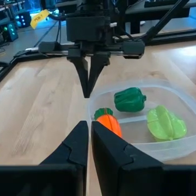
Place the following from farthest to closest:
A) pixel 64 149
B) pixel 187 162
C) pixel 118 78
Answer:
pixel 118 78 → pixel 187 162 → pixel 64 149

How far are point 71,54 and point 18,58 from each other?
46.3cm

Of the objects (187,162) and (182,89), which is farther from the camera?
(182,89)

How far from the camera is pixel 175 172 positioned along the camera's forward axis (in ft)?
0.125

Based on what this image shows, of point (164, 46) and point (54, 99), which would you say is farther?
point (164, 46)

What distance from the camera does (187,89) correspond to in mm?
415

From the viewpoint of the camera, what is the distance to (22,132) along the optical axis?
33.9 centimetres

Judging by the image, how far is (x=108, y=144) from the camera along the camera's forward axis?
0.249ft

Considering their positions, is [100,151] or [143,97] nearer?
[100,151]

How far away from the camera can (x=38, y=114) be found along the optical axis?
1.266 feet

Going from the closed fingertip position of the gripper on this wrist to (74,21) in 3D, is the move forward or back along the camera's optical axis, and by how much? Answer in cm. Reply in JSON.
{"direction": "forward", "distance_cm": 14.1}

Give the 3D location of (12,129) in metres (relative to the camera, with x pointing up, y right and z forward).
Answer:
(-0.067, -0.178, 0.348)

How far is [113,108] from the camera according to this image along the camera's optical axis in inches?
14.89

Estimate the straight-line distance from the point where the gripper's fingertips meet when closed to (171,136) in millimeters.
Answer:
203

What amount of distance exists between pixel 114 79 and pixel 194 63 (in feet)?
0.729

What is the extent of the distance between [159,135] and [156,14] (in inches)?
32.13

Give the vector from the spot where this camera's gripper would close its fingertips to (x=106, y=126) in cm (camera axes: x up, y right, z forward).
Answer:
(-2.4, 1.8, 16.7)

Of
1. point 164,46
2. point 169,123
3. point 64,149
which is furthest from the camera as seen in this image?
point 164,46

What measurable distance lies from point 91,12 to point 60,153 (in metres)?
0.261

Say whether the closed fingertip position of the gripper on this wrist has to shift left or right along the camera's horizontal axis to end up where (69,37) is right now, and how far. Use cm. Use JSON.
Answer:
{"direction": "left", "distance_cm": 3.8}

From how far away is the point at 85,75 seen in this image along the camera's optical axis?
322 millimetres

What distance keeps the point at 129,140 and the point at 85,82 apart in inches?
4.95

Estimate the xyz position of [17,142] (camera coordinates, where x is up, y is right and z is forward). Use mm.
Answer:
(-84, -152, 317)

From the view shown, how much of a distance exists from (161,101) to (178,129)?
0.107m

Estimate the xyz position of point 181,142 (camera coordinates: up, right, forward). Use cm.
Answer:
(-6.4, 12.0, 27.0)

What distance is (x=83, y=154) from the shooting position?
0.066 meters

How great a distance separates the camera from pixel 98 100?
1.336ft
